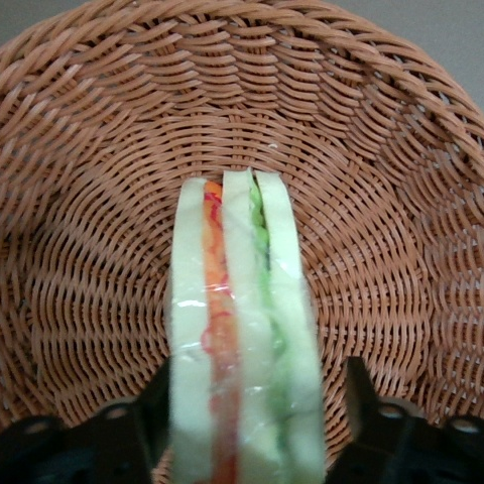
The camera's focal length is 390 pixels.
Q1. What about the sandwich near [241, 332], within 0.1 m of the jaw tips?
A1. Yep.

